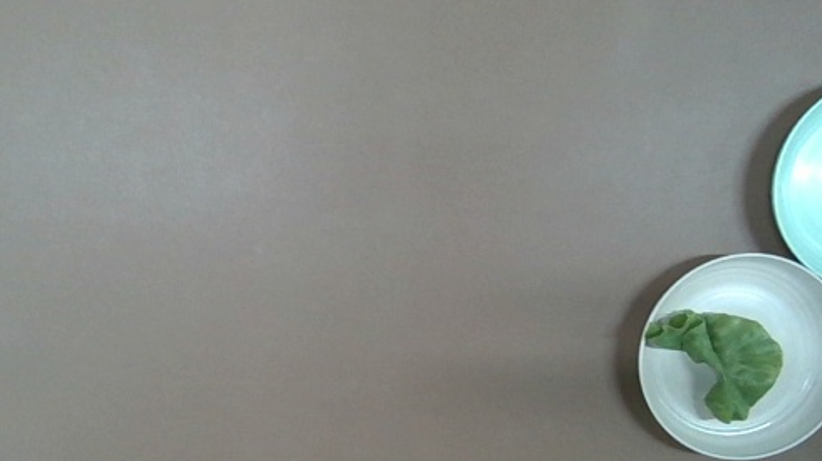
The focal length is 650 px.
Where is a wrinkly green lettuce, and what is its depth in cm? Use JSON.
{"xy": [730, 342], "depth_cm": 61.3}
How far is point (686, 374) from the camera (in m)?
0.63
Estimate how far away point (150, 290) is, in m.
0.65
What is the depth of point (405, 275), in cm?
63.5
